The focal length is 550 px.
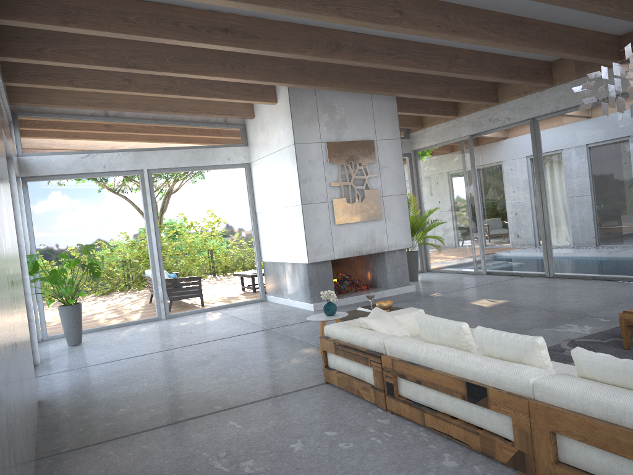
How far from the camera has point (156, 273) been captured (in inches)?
383

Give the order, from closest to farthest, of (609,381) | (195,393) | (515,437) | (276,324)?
(609,381)
(515,437)
(195,393)
(276,324)

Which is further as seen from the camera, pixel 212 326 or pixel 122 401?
pixel 212 326

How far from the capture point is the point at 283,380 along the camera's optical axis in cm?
507

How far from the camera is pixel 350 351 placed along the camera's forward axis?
4359mm

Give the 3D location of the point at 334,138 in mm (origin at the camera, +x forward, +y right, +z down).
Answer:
(8992, 299, -1617)

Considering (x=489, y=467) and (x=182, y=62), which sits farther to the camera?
(x=182, y=62)

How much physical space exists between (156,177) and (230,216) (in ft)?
5.01

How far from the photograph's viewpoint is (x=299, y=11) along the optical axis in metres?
5.48

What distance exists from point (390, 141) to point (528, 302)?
363 cm

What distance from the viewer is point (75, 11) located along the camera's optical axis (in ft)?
18.5

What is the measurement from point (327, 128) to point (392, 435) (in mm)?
6211

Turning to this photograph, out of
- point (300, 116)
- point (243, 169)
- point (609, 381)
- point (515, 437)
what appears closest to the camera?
point (609, 381)

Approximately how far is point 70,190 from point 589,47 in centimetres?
820

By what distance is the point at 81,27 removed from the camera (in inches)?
223

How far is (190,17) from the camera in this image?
6178 mm

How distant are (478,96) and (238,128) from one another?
4417mm

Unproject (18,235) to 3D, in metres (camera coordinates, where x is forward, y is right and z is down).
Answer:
(7.02, -3.81, -0.03)

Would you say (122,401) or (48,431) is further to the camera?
(122,401)

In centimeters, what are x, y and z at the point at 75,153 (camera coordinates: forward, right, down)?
(920, -404, -142)

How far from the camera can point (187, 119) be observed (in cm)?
1011

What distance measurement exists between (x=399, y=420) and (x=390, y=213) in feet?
19.5

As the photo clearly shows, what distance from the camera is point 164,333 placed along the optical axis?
8359 mm
